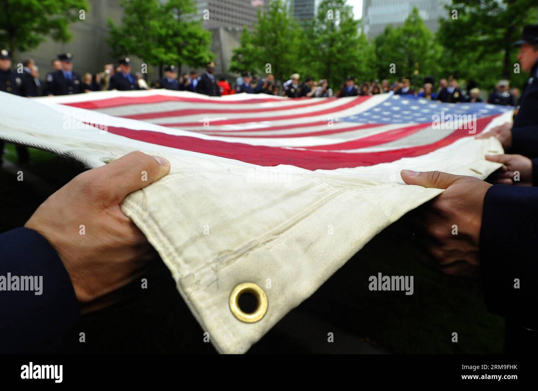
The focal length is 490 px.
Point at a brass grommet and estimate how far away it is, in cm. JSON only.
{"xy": [256, 294], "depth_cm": 33.3}
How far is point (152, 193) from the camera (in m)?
0.361
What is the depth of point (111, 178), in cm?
35.1
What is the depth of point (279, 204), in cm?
37.8
